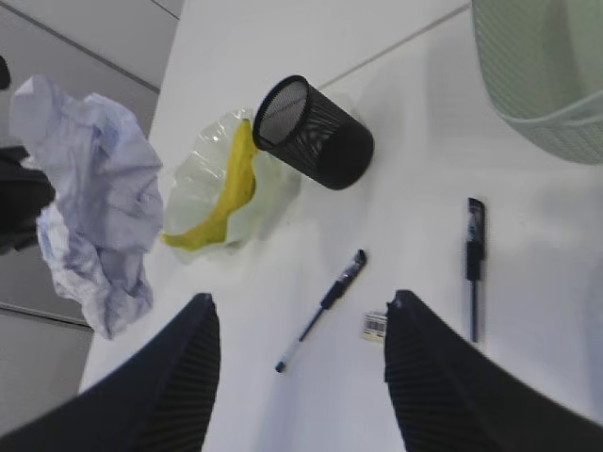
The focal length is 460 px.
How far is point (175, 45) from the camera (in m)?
1.129
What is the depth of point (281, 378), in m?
0.472
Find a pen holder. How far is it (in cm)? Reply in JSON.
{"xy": [316, 137], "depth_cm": 44.6}
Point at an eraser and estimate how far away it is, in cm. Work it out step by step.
Position in the image: (376, 326)
Endpoints: (372, 341), (376, 312)
Size in the image = sqrt((376 - 372)**2 + (341 - 312)**2) = 29 px
Actual size ~ 2.5 cm
Distance from the camera = focal length * actual size / size in the image = 460 * 2.5 / 29 = 39.7 cm
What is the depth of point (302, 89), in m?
0.477
